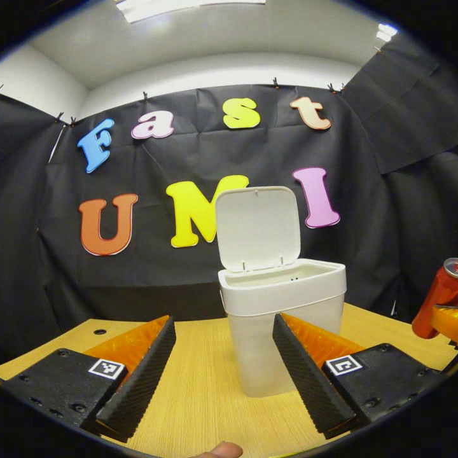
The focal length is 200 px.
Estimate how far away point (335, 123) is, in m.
0.837
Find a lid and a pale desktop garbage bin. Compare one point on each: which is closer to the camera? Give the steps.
Lid: at (257, 210), depth ≈ 42.2 cm
Pale desktop garbage bin: at (302, 296), depth ≈ 22.7 cm
Depths: 22.7 < 42.2
Closer to the camera: pale desktop garbage bin
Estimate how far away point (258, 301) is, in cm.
22.7
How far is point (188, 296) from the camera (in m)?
0.732
